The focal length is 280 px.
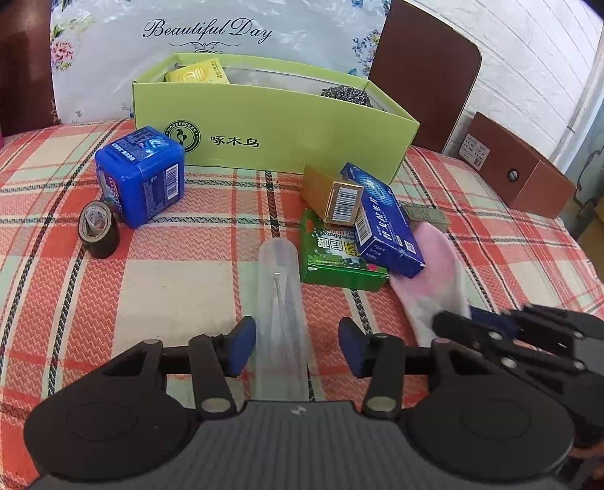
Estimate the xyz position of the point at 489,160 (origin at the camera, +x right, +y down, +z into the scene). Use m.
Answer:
(0.360, -0.177, 0.415)

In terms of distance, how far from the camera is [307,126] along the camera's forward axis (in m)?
0.238

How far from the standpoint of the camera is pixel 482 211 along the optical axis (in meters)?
0.348

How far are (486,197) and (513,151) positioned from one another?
0.361 feet

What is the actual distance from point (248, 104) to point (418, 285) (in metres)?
0.203

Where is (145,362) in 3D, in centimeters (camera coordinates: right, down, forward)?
(-4.9, 3.5, 7.7)

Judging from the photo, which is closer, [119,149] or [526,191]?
[119,149]

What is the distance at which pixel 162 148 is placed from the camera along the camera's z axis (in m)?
0.175

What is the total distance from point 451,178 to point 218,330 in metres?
0.404

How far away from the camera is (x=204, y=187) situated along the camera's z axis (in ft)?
0.774

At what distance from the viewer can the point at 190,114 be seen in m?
0.211

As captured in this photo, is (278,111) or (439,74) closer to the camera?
(278,111)

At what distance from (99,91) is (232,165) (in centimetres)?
26.8

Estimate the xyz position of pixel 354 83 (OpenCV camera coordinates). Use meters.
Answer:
(0.081, -0.246, 0.343)

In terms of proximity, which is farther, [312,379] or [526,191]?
[526,191]

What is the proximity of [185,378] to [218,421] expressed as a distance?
90 millimetres

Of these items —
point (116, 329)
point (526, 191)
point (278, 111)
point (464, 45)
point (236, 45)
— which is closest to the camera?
point (116, 329)

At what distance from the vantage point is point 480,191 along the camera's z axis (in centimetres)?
38.9

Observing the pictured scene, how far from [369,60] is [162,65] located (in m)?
0.285

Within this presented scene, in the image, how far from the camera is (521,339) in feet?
0.481

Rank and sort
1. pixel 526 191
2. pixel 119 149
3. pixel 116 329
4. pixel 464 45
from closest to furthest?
pixel 116 329, pixel 119 149, pixel 464 45, pixel 526 191

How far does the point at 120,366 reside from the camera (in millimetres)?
73

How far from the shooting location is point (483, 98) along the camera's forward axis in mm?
412
